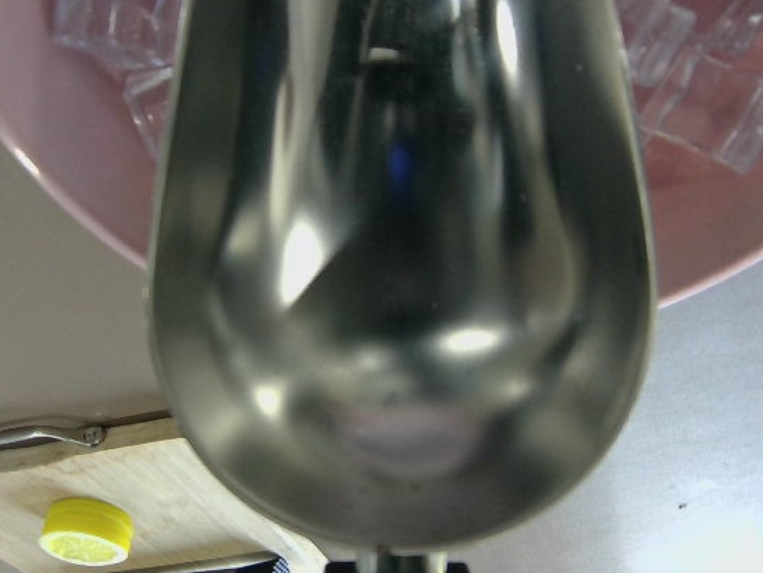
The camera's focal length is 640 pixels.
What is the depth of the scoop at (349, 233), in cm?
13.0
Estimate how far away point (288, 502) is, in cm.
12.8
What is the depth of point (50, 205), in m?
0.282
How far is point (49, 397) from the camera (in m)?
0.383
